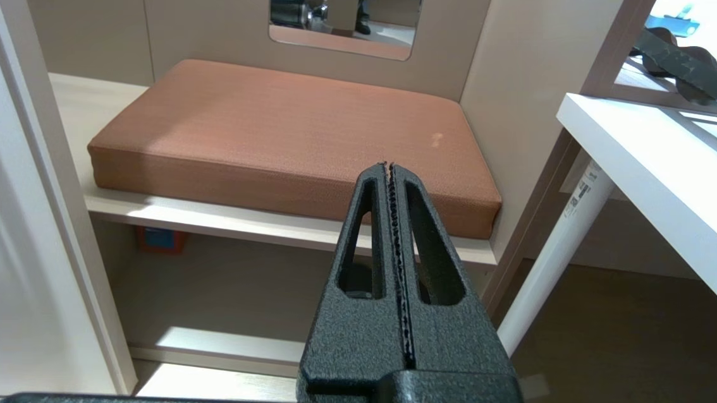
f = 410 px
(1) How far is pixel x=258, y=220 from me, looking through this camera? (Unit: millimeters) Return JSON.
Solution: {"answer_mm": 679}
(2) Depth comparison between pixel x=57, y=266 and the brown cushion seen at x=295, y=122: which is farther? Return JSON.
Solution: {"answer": "brown cushion seen at x=295, y=122"}
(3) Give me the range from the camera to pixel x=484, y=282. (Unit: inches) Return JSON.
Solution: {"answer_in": 28.5}
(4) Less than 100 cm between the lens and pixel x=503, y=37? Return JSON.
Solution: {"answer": true}
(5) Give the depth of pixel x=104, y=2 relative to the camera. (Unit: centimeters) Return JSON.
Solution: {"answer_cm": 90.0}
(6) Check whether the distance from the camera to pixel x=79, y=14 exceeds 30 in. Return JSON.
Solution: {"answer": true}
